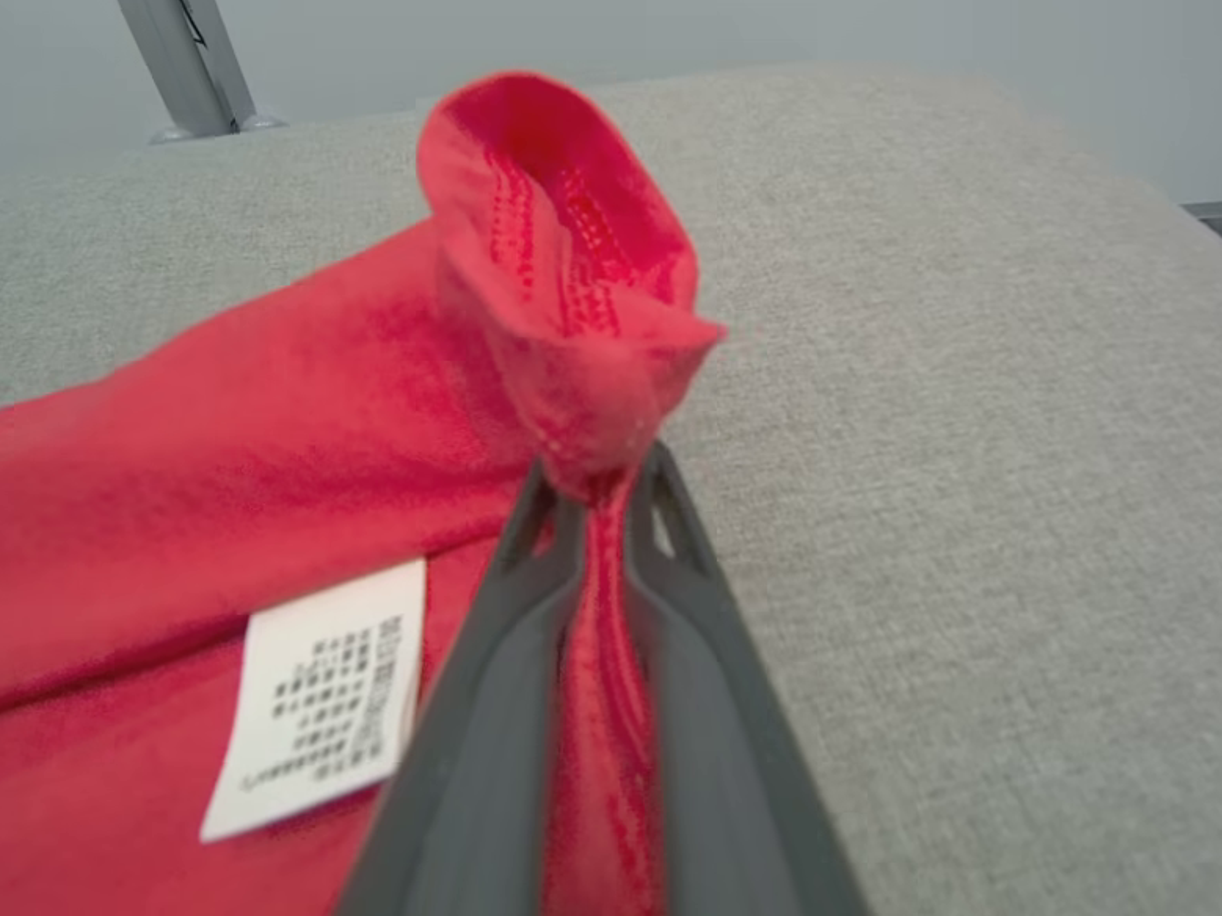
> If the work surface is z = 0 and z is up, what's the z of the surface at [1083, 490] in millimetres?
Its height is 0 mm.
